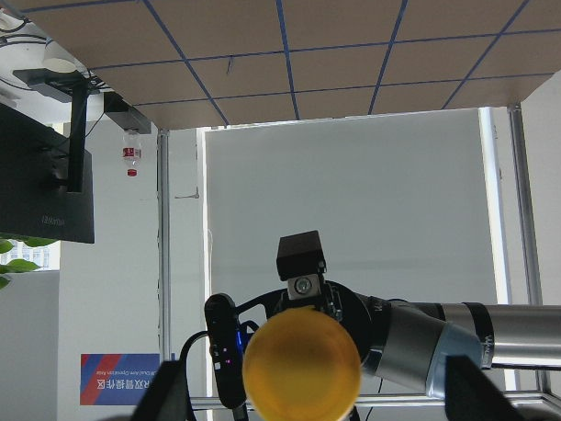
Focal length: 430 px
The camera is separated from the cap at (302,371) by 0.23 m.
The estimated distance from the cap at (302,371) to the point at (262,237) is 2.32 m.
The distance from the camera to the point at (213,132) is 2.65 m.
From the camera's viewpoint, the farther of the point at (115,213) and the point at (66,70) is the point at (115,213).
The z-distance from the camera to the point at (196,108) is 1.29 m.
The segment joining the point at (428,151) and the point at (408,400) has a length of 1.61 m.
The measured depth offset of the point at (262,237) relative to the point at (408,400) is 1.30 m.
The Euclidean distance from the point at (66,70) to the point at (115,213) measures 1.65 m.
